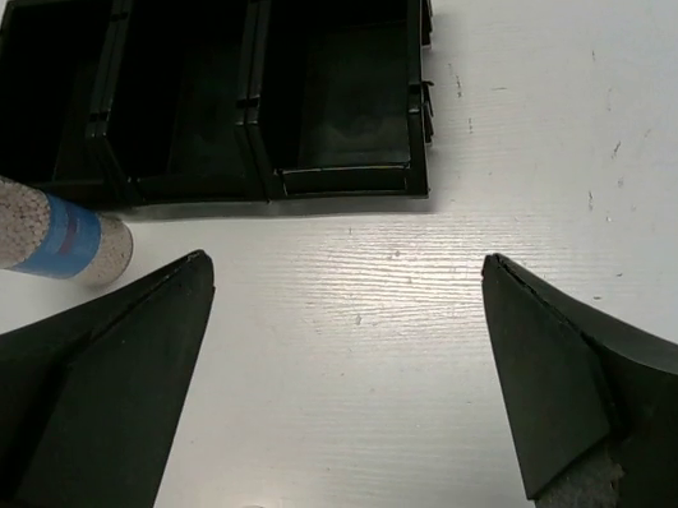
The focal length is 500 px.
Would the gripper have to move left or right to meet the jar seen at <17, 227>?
Left

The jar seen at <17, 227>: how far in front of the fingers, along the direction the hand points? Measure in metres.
0.109 m

